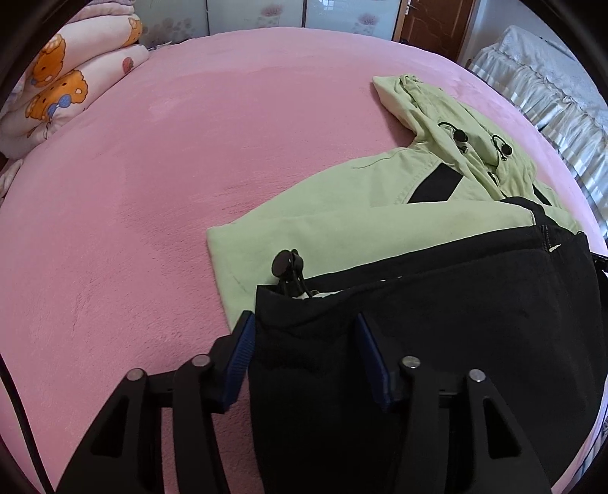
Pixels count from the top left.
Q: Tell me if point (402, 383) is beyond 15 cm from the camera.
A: No
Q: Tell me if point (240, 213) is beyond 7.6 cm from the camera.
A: Yes
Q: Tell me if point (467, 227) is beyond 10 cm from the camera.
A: Yes
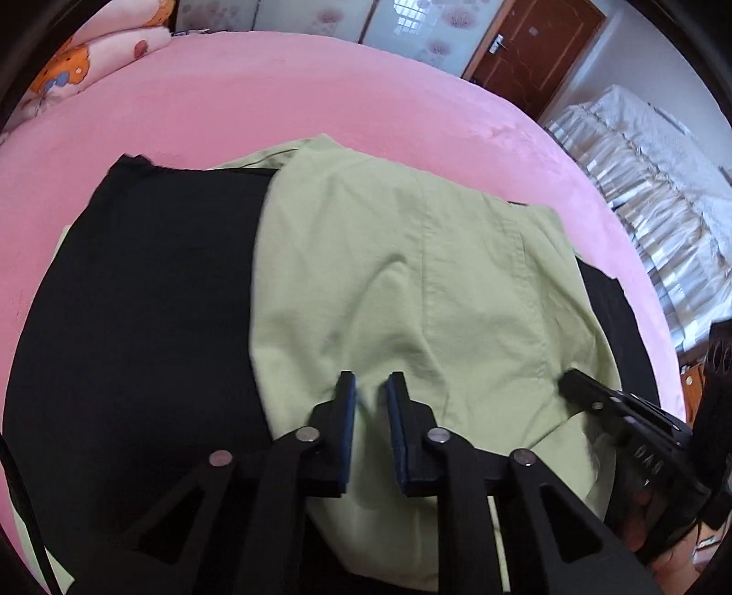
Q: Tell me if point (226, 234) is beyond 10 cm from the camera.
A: Yes
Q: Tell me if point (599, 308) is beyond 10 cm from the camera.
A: Yes
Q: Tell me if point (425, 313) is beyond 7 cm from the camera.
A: Yes
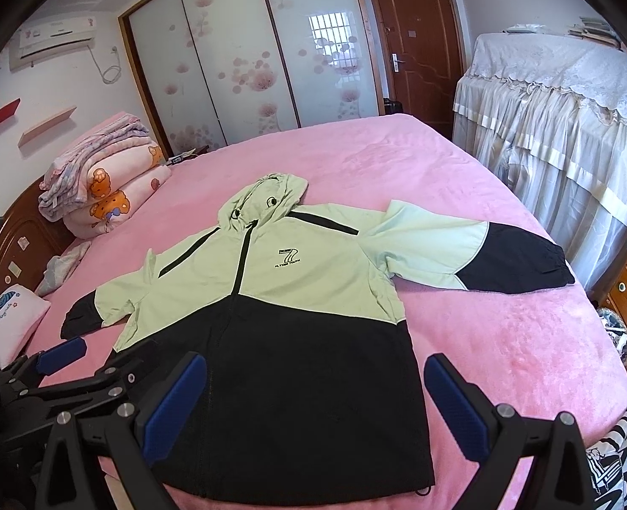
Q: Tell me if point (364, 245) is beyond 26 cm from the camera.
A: Yes
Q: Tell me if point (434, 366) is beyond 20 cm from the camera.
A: No
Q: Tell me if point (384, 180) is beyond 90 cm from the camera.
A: No
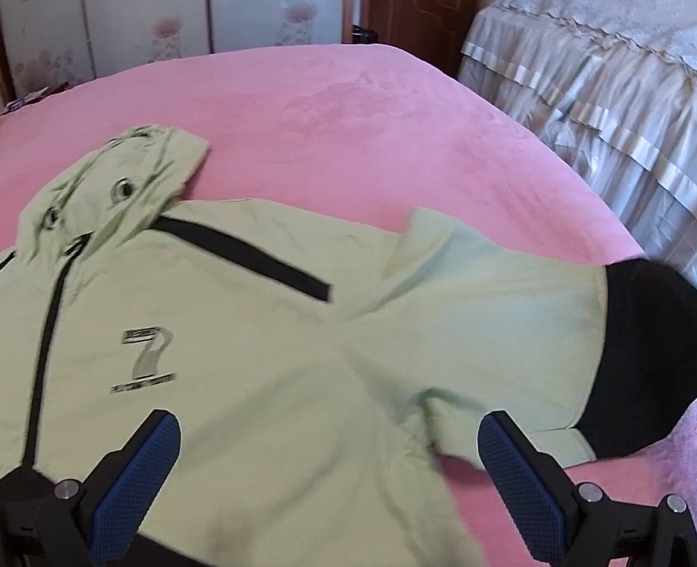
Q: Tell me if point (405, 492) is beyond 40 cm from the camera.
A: No
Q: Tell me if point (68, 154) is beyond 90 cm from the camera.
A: No
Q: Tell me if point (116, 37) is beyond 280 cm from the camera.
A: No
